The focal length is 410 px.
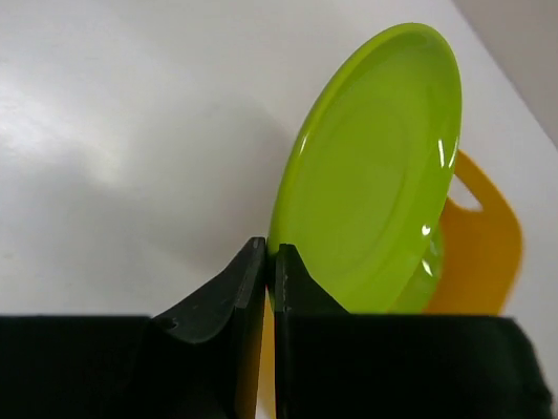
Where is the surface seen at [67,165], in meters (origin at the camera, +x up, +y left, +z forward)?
(0.036, 0.173, 0.339)

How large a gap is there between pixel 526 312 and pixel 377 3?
515 millimetres

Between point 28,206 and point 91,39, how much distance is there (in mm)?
145

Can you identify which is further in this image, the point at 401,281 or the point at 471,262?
the point at 471,262

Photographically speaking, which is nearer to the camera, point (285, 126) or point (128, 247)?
point (128, 247)

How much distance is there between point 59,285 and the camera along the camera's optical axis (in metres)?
0.345

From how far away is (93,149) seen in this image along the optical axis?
1.137 ft

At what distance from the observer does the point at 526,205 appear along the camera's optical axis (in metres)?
0.613

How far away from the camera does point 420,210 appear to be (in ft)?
0.770

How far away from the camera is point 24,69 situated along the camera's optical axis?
319mm

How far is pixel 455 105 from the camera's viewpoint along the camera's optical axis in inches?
8.37

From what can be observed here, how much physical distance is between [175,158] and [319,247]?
0.747ft

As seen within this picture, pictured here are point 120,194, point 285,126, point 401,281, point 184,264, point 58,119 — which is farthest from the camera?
point 285,126

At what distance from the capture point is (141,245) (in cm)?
37.1

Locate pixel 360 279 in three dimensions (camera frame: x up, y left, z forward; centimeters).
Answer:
(-3.7, -4.4, 22.0)

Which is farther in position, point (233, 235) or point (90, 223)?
point (233, 235)

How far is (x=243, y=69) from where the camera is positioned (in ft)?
1.306

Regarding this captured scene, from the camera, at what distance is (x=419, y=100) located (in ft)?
0.658

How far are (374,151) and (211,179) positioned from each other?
22.7cm

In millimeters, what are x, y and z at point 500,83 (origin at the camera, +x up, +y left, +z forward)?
(176, -310, 562)

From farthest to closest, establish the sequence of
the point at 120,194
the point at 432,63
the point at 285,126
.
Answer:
the point at 285,126 > the point at 120,194 > the point at 432,63

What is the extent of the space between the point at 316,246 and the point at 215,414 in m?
0.128

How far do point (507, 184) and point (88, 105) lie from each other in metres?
0.551
